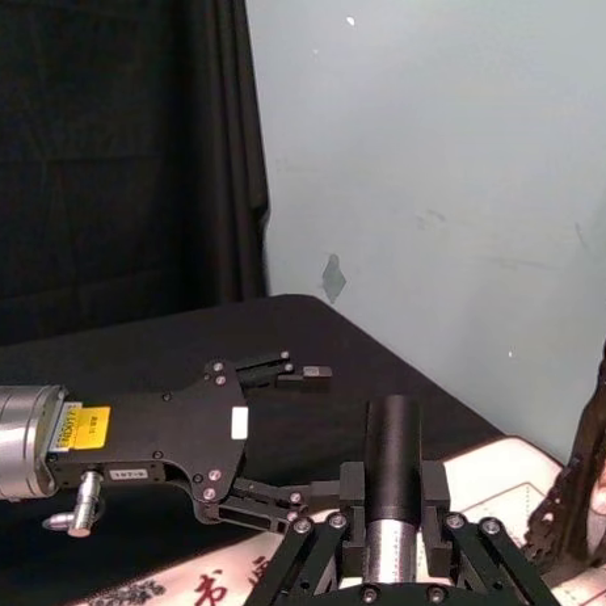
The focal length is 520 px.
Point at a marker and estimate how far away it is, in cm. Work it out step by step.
Pixel: (394, 447)
Endpoints: (365, 488), (421, 490)
Span in pixels = √((421 − 365)² + (490 − 488)²) = 56 px
Physical span ≈ 1.7 cm
Depth = focal length × physical span / span in pixels = 520 × 1.7 / 56 = 15.8 cm
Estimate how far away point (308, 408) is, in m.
0.517
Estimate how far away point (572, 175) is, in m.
0.389
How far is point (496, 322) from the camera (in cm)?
48.4
